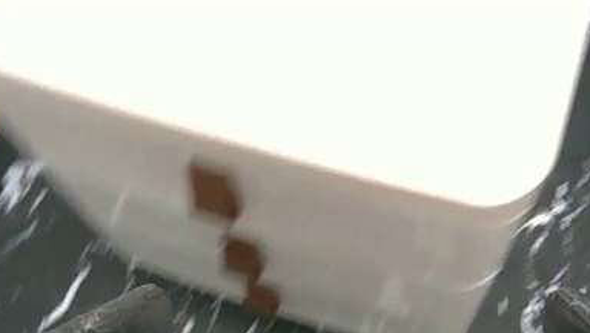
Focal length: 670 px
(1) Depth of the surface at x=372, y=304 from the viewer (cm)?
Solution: 39.1 cm
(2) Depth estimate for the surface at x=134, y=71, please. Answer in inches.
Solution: 11.6 in
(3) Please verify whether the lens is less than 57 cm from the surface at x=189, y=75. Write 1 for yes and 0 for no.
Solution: 1
